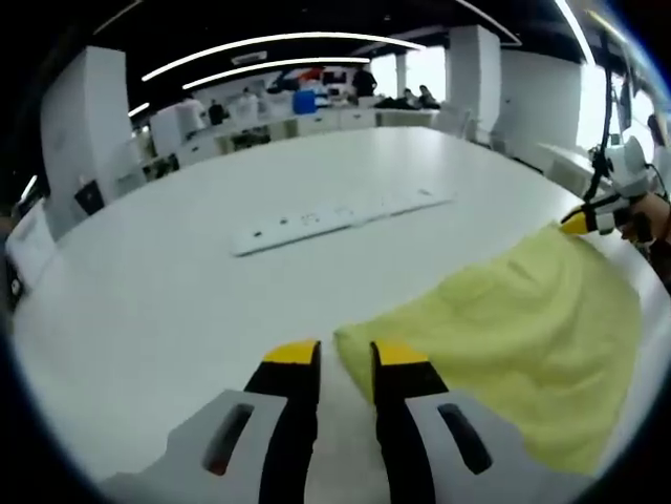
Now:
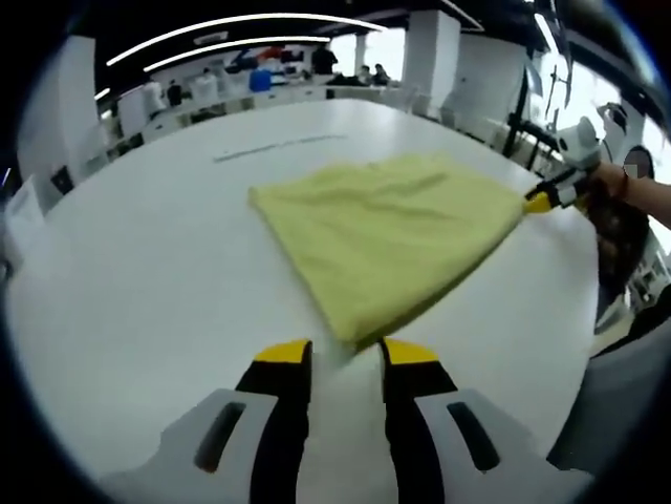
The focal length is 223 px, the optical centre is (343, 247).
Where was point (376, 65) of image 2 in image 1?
[421, 86]
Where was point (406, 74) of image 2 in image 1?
[450, 95]
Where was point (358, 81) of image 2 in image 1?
[406, 104]
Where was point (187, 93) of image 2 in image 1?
[227, 113]
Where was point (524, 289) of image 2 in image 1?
out of view
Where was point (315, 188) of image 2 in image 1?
hidden
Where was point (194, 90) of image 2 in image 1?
[232, 110]
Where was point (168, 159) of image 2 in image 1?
[175, 218]
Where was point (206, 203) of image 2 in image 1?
hidden
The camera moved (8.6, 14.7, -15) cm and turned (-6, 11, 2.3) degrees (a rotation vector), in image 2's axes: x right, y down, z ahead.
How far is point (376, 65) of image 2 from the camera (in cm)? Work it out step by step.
Same point in image 1: (421, 86)
Lens distortion: too large to triangulate
Depth ≈ 341.6 cm
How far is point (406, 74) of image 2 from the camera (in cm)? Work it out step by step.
Same point in image 1: (450, 95)
Lens distortion: too large to triangulate
Depth ≈ 352.8 cm
